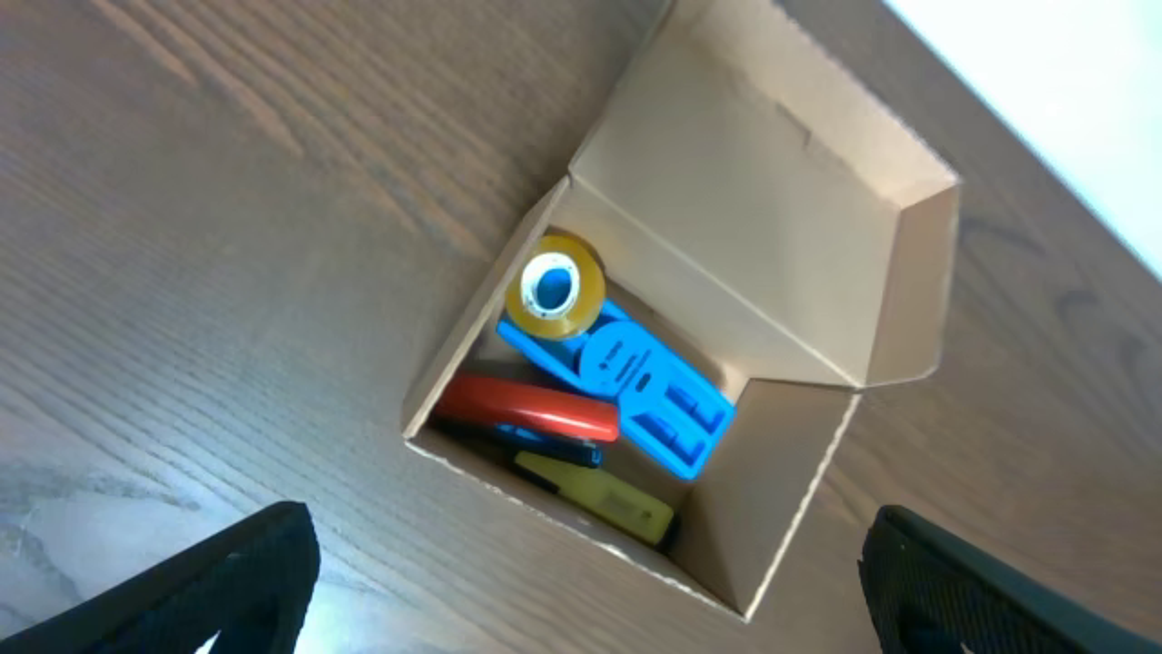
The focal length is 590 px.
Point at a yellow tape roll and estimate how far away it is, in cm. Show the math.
Location: (554, 297)
Opposite edges: (530, 334), (589, 249)
Span in pixels = √((589 - 530)² + (334 - 249)²) = 103 px
Real span ≈ 5.6 cm
Distance = focal length × real span / span in pixels = 590 × 5.6 / 103 = 32.1 cm
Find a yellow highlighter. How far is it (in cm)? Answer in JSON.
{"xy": [636, 511], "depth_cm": 35.6}
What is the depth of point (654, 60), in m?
0.301
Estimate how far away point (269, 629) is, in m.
0.087
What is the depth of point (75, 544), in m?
0.285
